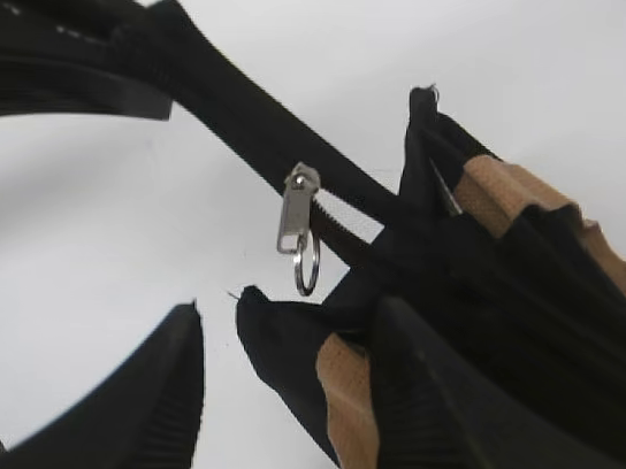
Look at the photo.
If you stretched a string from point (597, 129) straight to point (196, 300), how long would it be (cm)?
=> Around 30.4 centimetres.
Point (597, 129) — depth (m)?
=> Its depth is about 0.397 metres.
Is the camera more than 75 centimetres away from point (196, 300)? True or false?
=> False.
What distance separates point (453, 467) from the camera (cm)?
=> Maybe 7.2 centimetres.
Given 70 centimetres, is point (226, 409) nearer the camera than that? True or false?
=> True.
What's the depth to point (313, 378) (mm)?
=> Point (313, 378) sits about 215 millimetres away.
